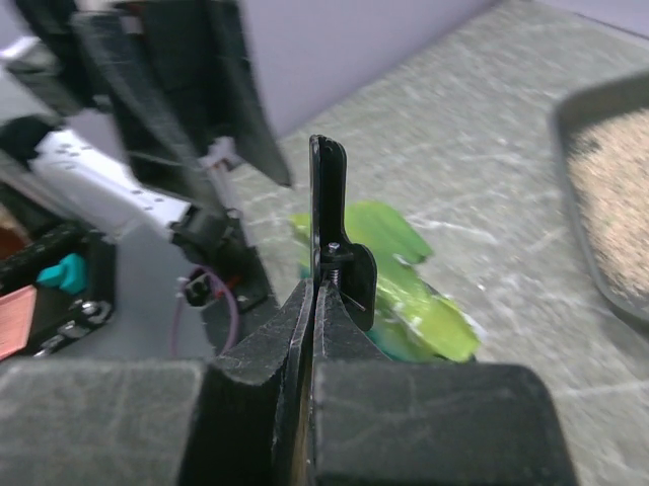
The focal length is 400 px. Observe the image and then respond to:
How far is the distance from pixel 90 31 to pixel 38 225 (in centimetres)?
75.3

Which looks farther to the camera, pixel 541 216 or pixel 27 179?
pixel 27 179

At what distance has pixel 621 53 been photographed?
639mm

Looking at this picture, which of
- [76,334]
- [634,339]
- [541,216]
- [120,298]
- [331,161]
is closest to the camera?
[331,161]

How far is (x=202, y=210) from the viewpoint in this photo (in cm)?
58.0

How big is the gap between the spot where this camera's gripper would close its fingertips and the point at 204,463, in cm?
11.5

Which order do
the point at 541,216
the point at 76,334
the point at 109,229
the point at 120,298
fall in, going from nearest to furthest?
the point at 541,216
the point at 76,334
the point at 120,298
the point at 109,229

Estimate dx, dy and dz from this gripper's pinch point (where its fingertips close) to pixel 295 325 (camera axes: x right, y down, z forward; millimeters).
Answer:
(-4, 2, -50)

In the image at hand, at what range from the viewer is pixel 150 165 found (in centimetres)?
25.4

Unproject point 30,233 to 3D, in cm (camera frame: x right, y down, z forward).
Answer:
(-60.4, -1.5, 79.2)

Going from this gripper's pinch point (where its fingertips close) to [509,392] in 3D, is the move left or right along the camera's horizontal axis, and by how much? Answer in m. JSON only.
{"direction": "right", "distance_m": 0.020}

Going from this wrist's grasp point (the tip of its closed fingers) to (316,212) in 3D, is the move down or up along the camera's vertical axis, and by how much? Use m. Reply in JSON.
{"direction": "up", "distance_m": 0.029}

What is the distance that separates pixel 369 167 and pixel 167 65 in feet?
1.62

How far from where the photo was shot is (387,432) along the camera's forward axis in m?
0.03

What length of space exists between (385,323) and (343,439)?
33.6cm

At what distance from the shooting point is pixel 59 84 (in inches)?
12.26

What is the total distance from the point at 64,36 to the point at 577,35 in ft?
2.57

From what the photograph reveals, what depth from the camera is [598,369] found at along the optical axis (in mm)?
415

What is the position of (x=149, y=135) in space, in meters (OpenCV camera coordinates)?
(-0.113, -0.066, 0.246)

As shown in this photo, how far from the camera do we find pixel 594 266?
414 millimetres

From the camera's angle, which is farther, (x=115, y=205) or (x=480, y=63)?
(x=480, y=63)

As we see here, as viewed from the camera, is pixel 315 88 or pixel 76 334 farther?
pixel 315 88

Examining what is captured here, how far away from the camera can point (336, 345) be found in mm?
86

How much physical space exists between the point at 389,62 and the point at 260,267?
1.789ft

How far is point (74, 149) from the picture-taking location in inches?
20.83

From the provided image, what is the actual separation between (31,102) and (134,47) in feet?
0.77

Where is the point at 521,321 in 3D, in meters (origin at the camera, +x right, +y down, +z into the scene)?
(0.225, 0.096, 0.470)
